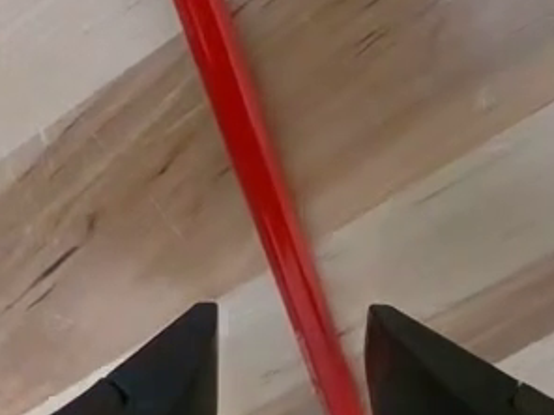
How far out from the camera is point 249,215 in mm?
108

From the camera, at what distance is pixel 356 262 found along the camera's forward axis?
0.370 ft

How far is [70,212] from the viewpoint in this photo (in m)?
0.106

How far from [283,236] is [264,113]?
0.022 meters

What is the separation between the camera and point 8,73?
0.097 metres

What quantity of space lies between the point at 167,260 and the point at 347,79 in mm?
45

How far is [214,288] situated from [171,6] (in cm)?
5.0

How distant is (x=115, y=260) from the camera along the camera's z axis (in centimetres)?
11.0

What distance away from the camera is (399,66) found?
10.0cm

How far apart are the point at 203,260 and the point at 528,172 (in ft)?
0.196

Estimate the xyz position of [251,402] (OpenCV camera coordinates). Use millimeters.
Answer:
(-5, 40, 123)

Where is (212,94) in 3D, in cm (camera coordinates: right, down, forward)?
(-1.1, -1.8, 10.0)

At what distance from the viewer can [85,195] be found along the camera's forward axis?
0.105 metres

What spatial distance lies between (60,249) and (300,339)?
48 millimetres

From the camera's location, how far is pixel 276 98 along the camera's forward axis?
10.1 cm

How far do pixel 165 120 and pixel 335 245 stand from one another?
0.038m

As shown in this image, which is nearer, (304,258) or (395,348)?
(395,348)

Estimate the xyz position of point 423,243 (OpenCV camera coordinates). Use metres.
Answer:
(0.027, 0.007, 0.112)

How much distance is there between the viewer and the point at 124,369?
75 mm
